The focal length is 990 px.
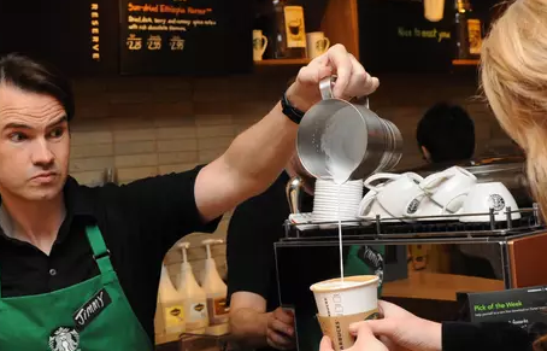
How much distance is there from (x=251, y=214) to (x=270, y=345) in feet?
1.28

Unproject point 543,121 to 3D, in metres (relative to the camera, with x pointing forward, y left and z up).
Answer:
(1.11, -0.31, 0.06)

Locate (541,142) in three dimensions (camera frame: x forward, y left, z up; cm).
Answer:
(113, -31, 4)

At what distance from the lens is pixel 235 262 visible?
9.85ft

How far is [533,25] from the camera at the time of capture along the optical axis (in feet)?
3.61

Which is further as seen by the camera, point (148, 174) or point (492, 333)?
point (148, 174)

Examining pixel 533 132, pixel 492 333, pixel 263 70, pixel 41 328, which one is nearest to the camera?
pixel 533 132

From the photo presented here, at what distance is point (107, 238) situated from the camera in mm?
2357

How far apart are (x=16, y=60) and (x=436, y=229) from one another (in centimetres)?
109

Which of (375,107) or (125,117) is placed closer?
(125,117)

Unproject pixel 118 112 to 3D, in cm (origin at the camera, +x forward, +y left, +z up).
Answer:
(422, 65, 26)

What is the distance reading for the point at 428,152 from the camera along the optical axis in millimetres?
4072

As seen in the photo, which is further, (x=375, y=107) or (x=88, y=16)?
(x=375, y=107)

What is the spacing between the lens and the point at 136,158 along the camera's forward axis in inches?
168

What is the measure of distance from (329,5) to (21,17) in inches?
65.3

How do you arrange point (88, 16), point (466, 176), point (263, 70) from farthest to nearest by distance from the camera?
point (263, 70) → point (88, 16) → point (466, 176)

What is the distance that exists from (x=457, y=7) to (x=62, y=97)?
3329 mm

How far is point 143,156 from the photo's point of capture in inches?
169

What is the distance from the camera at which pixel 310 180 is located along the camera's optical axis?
245cm

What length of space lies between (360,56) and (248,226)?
75.2 inches

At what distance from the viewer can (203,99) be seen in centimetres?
450

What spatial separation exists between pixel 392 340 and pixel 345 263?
41cm

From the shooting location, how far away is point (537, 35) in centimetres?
109
